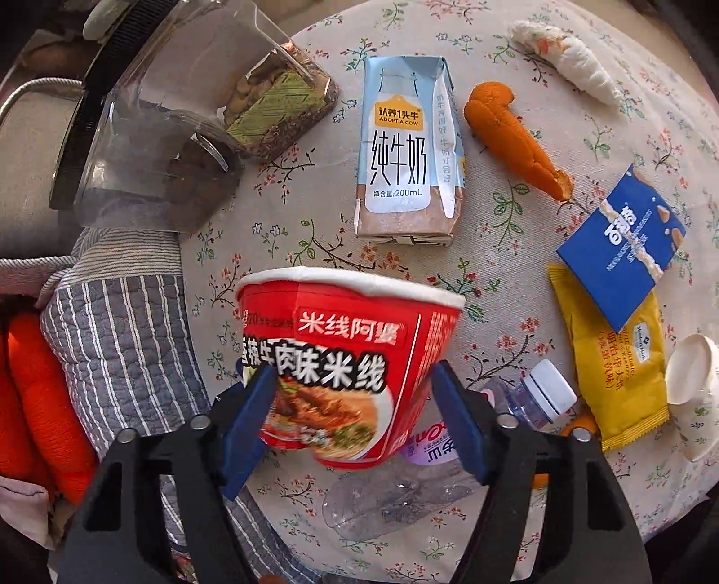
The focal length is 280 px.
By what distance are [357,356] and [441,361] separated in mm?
38

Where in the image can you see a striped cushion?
(117, 351)

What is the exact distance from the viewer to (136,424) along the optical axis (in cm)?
16.8

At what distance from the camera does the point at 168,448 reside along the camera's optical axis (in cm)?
6.1

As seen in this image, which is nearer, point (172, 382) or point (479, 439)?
point (479, 439)

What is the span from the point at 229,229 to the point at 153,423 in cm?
18.9

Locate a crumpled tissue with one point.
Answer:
[566,62]

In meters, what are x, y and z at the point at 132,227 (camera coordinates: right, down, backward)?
(-0.207, -0.066, -0.191)

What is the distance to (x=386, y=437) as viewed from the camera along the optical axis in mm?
112

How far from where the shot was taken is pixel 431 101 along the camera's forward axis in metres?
0.122

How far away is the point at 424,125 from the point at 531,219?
81 mm

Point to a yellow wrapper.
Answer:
(619, 364)

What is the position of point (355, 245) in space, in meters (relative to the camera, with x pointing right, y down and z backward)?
(0.001, -0.033, -0.173)

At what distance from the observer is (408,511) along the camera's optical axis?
0.569 ft

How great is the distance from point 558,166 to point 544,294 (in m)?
0.080

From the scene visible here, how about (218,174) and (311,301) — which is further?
(218,174)

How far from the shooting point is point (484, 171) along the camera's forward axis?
13.8cm

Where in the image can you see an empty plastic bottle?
(431, 476)

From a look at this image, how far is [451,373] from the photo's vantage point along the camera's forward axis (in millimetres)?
103

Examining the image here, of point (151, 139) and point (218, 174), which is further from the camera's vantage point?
point (218, 174)

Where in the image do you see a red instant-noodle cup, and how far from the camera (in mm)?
(346, 354), 102 mm

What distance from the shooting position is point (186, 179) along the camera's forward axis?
17.8cm

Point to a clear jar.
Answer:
(170, 134)
